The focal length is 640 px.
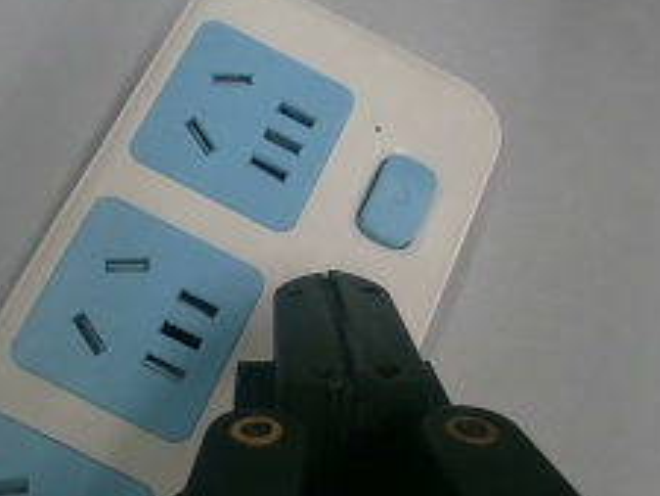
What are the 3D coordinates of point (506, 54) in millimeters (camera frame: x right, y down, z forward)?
(46, -51, 177)

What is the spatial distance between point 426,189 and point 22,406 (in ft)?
0.28

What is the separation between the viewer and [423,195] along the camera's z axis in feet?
0.42

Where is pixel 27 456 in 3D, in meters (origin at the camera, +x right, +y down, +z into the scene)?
(-0.051, 0.035, 0.100)

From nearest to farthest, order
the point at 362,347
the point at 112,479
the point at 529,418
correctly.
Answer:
1. the point at 362,347
2. the point at 112,479
3. the point at 529,418

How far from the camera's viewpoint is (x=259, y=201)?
0.12 meters

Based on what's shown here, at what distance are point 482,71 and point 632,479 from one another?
10.8cm

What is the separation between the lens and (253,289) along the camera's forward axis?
0.12 metres

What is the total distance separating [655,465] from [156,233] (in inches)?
5.10

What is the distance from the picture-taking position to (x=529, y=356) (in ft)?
0.51

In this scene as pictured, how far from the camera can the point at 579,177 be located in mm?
173

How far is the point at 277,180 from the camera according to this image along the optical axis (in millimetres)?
122

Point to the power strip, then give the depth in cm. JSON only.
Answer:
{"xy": [130, 309], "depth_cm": 11.0}

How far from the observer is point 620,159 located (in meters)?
0.18

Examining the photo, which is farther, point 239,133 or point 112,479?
point 239,133

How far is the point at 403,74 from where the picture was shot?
5.29 inches

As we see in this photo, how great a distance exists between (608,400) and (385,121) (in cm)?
8.8

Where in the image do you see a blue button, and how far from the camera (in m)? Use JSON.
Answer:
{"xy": [397, 201], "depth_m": 0.126}

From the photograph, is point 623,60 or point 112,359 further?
point 623,60
